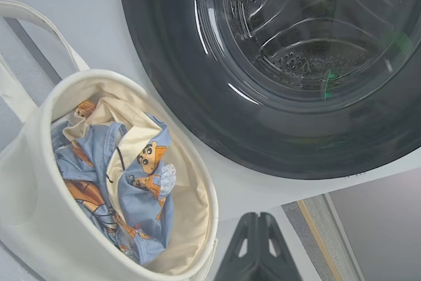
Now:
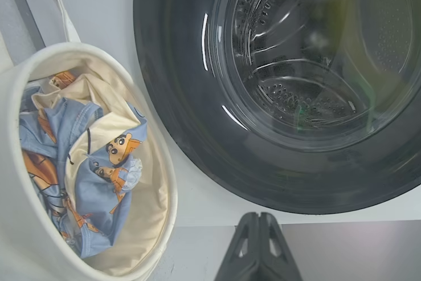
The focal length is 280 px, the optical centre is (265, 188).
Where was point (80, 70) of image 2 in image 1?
[97, 96]
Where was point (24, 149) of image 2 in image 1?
[67, 179]
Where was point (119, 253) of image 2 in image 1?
[175, 254]
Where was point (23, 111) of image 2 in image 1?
[59, 146]
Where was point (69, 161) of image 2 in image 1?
[109, 180]
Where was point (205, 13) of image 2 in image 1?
[194, 0]
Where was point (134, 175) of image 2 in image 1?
[168, 179]
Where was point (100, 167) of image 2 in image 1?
[136, 179]
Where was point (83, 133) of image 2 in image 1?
[114, 152]
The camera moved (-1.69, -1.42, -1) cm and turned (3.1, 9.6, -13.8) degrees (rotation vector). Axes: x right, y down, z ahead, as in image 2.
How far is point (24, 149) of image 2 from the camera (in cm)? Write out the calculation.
In image 1: (67, 179)
Lens distortion: too large to triangulate
Depth ≈ 30.9 cm
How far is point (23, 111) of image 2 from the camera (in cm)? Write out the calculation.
In image 1: (59, 146)
Lens distortion: too large to triangulate
Depth ≈ 31.8 cm
